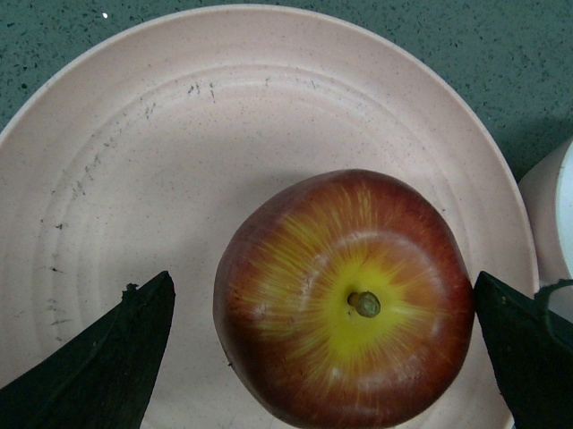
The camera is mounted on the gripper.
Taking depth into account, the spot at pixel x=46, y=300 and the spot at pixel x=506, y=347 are 16cm apart.
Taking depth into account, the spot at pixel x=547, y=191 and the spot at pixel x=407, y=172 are 6cm apart.
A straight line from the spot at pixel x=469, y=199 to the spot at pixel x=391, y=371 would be 11cm long.
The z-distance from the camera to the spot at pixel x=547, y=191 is 15cm.
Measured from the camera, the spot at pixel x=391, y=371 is 9cm away.
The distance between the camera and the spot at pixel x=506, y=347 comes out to 9cm.
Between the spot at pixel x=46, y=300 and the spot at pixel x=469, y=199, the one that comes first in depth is the spot at pixel x=46, y=300.
